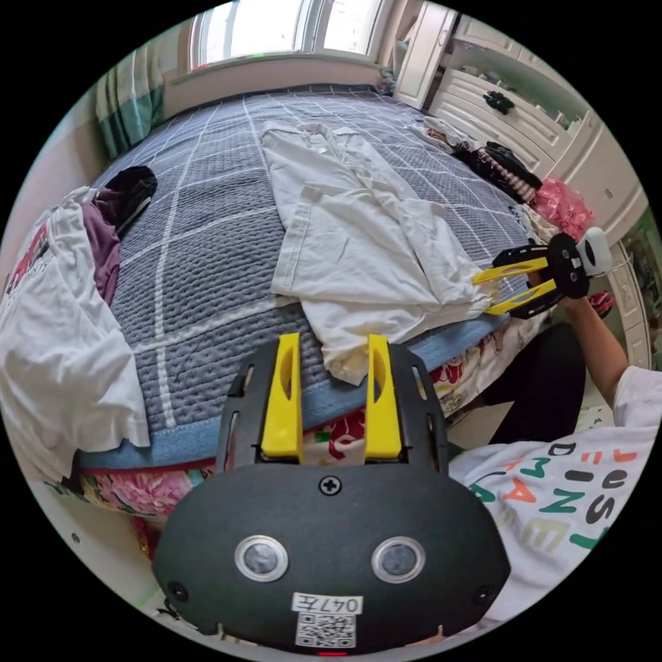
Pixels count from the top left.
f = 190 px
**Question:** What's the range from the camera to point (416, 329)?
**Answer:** Looks like 21.9cm.

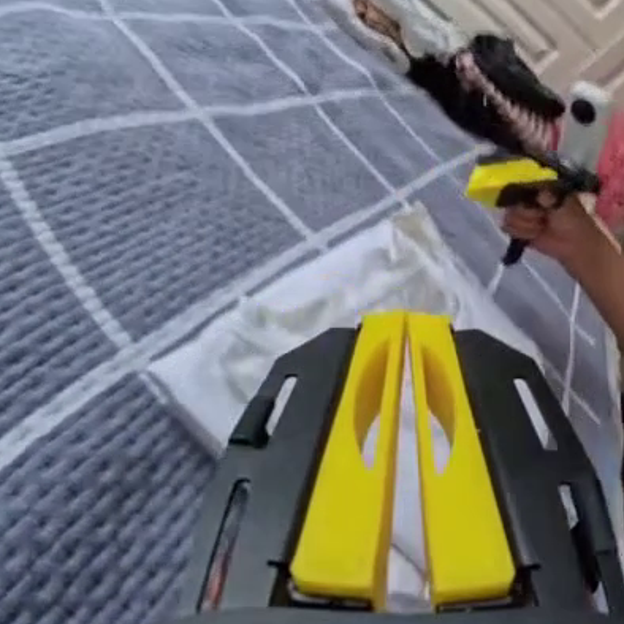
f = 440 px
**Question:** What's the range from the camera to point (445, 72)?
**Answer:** Looks like 88.5cm.

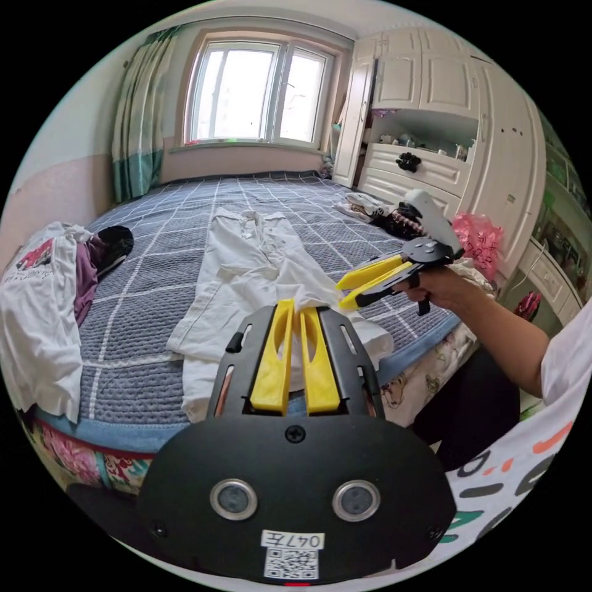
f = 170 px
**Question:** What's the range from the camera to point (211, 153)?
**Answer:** Looks like 136.9cm.

